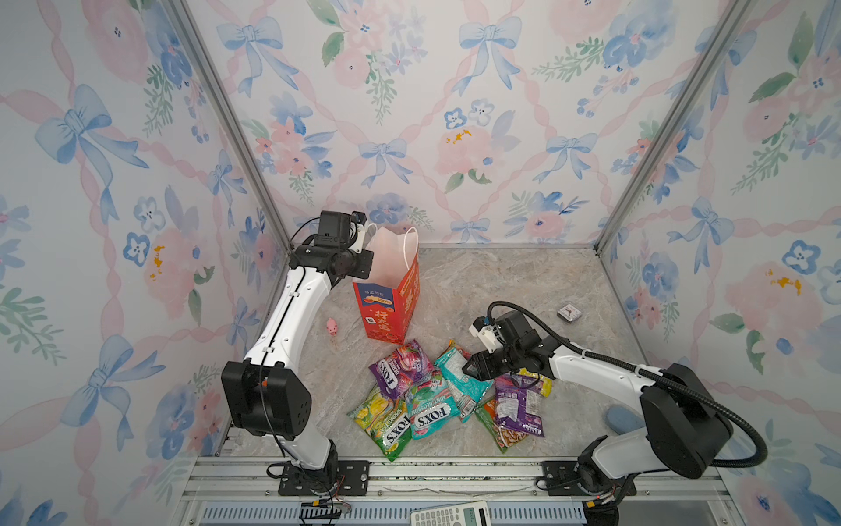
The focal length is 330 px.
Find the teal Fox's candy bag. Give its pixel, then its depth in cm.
(431, 407), 81.0 cm
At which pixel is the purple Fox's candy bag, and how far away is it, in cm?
(407, 367), 87.3 cm
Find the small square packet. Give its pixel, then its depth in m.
(568, 312), 1.024 m
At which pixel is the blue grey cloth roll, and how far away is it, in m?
(618, 417), 0.818 m
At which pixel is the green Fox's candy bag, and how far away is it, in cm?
(386, 417), 81.0 cm
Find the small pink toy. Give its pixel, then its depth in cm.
(331, 326), 98.8 cm
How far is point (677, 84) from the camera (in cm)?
83.8
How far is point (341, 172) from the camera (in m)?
1.040
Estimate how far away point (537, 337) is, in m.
0.709
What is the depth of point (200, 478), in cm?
76.6
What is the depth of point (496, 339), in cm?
80.0
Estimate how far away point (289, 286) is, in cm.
53.0
